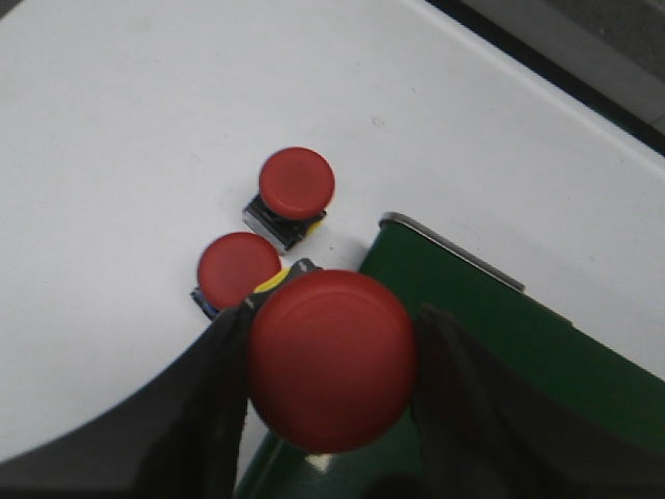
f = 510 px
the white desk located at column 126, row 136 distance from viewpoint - 31.4 cm
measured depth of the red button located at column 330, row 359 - 11.1 cm
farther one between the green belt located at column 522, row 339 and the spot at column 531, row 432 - the green belt located at column 522, row 339
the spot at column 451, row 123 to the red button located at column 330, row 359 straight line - 29.2 cm
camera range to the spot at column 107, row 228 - 29.6 cm
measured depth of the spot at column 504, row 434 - 7.4 cm
